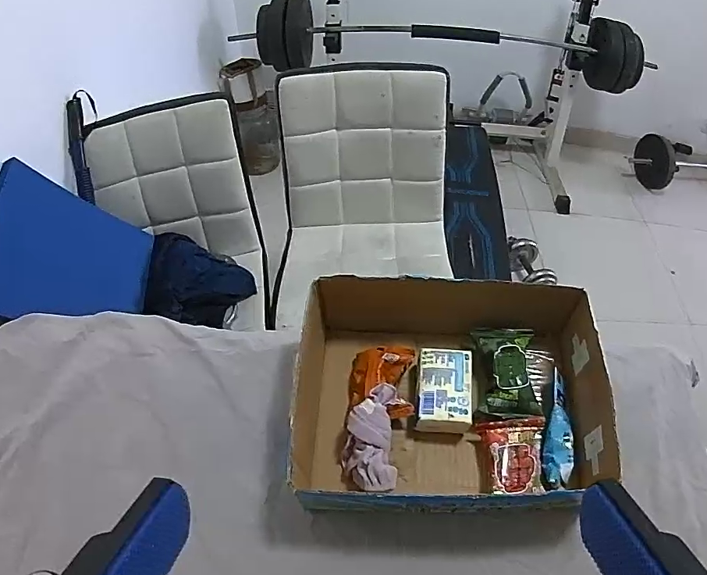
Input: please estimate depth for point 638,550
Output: 0.08 m
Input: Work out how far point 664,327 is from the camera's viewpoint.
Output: 1.50 m
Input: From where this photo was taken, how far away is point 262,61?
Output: 2.09 m
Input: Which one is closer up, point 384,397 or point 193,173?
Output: point 384,397
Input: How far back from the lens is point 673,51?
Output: 1.77 m
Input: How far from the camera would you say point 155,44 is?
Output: 1.34 m
